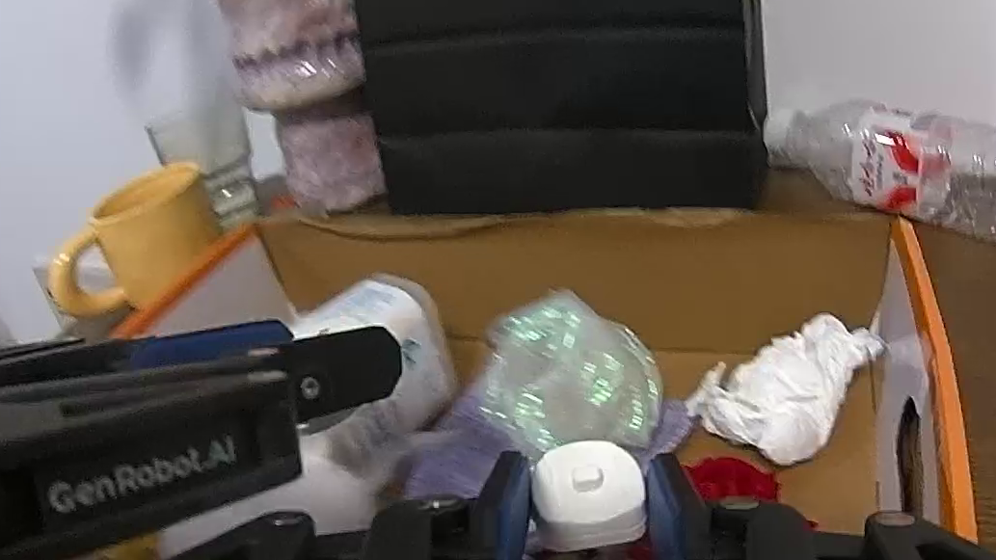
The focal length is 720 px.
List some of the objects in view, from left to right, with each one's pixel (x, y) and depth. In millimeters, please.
yellow mug: [149, 230], 425 mm
clear drinking glass: [213, 135], 506 mm
iridescent plastic wrap: [332, 162], 519 mm
iridescent plastic wrap: [558, 372], 245 mm
crumpled white tissue: [784, 403], 254 mm

